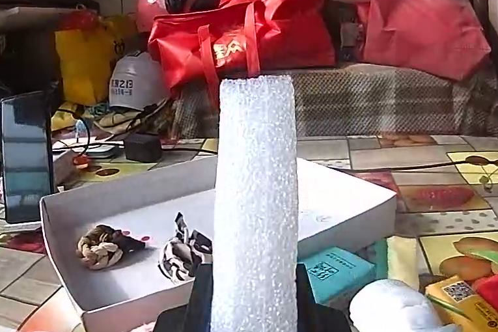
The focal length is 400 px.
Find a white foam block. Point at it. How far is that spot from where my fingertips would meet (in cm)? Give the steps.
Where the fingertips would meet: at (254, 282), depth ≈ 12.9 cm
White foam block: at (257, 187), depth ≈ 10.8 cm
Forward = object depth − fingertip depth = 10.8 − 12.9 = -2.1 cm
Right of the fingertips ≈ 0.0 cm
Down from the fingertips ≈ -3.2 cm
Total distance = √(forward² + right² + down²) = √((-2.1)² + 0.0² + (-3.2)²) = 3.8 cm
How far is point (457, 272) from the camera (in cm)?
30.8
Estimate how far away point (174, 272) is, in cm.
30.2
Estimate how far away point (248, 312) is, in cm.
9.4
